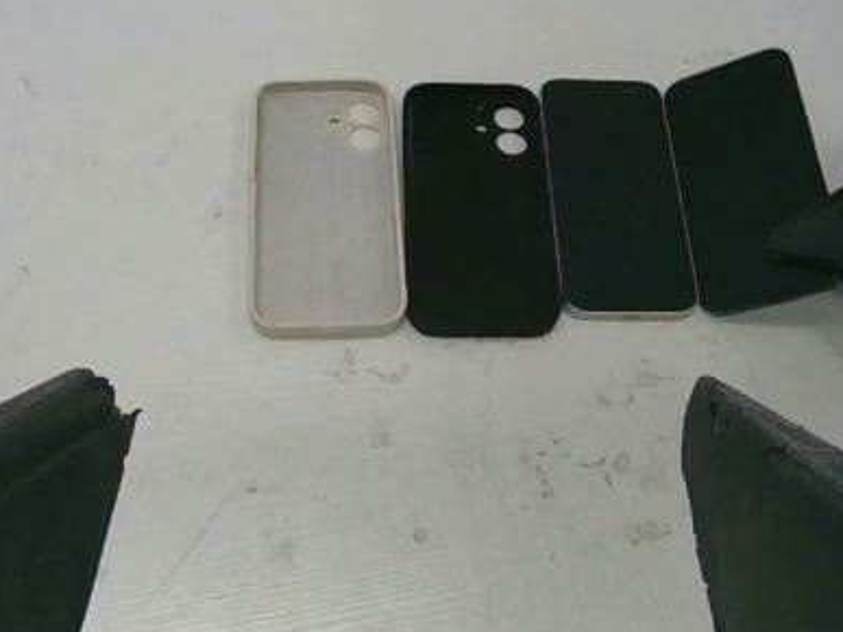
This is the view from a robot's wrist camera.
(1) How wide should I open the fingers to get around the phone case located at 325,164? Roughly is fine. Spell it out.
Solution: three inches
